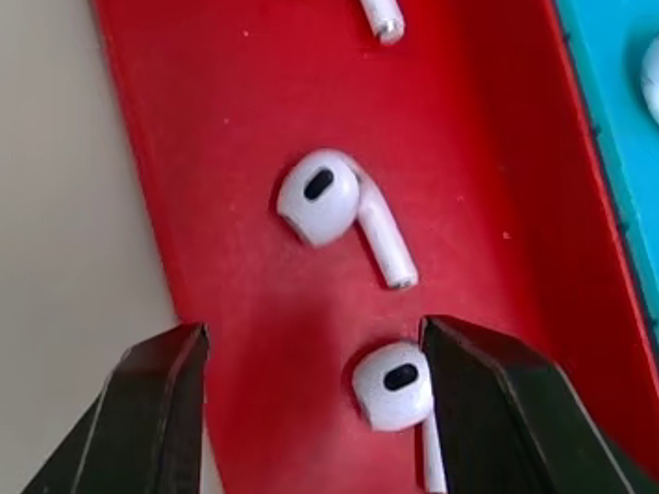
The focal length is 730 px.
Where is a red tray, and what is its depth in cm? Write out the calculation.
Location: (241, 71)
Edge pixels: (164, 265), (594, 151)
Span in the image = sqrt((594 - 164)**2 + (265 - 151)**2) = 445 px
Real span ~ 10.3 cm
Depth = focal length * real span / span in the image = 730 * 10.3 / 445 = 16.9 cm
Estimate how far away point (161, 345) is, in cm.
8.9
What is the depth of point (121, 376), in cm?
7.9
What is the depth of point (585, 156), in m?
0.163
